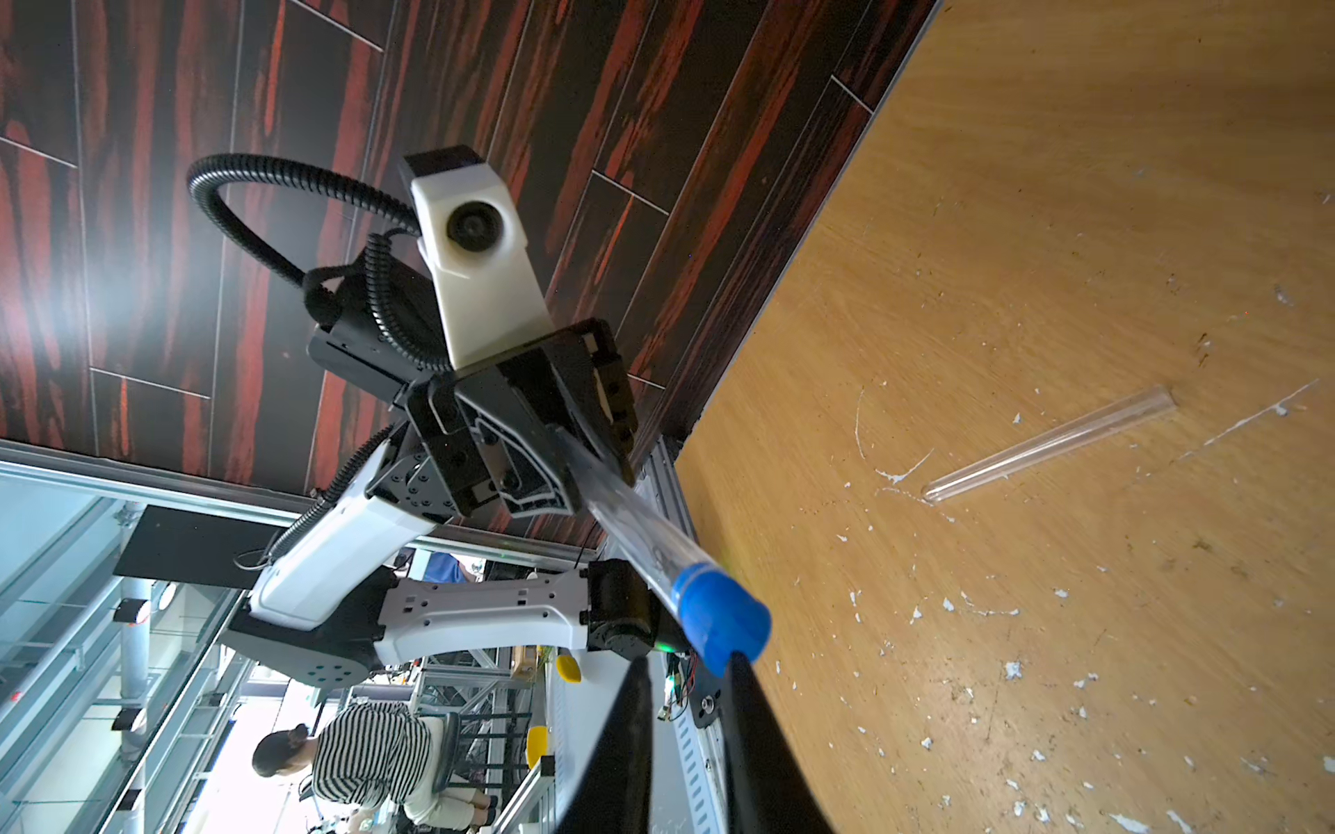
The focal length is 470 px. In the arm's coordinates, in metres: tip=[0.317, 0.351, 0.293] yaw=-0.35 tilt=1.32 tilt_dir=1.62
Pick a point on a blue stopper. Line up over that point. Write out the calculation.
Blue stopper: at (725, 618)
Going straight down, the gripper lands at: (1190, 743)
Gap right in the picture ≈ -0.003 m
Gap up in the picture ≈ 0.015 m
Picture right, in the arm's axes = (cos(yaw), sin(yaw)) = (cos(-0.35), sin(-0.35)) = (0.939, -0.343)
Picture up, in the arm's axes = (-sin(yaw), cos(yaw)) = (0.343, 0.939)
Move = gap right · picture right + gap up · picture up = -0.003 · (0.939, -0.343) + 0.015 · (0.343, 0.939) = (0.002, 0.015) m
Target = tip + move = (0.317, 0.351) + (0.002, 0.015) = (0.319, 0.366) m
Length of the move = √(0.002² + 0.015²) = 0.015 m
Lined up to begin with (within 0.02 m)? 0.015 < 0.02, so yes
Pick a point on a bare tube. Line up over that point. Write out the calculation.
Bare tube: at (1151, 404)
Going straight down, the gripper lands at: (1190, 743)
Gap right in the picture ≈ 0.058 m, ignoring height (the point only appears left of the landing spot because of the viewpoint)
Gap up in the picture ≈ 0.147 m
Picture right, in the arm's axes = (cos(yaw), sin(yaw)) = (cos(-0.35), sin(-0.35)) = (0.939, -0.343)
Picture up, in the arm's axes = (-sin(yaw), cos(yaw)) = (0.343, 0.939)
Move = gap right · picture right + gap up · picture up = 0.058 · (0.939, -0.343) + 0.147 · (0.343, 0.939) = (0.105, 0.118) m
Target = tip + move = (0.317, 0.351) + (0.105, 0.118) = (0.422, 0.469) m
Length of the move = √(0.105² + 0.118²) = 0.158 m
Lined up to begin with (within 0.02 m)? 0.158 ≥ 0.02, so no
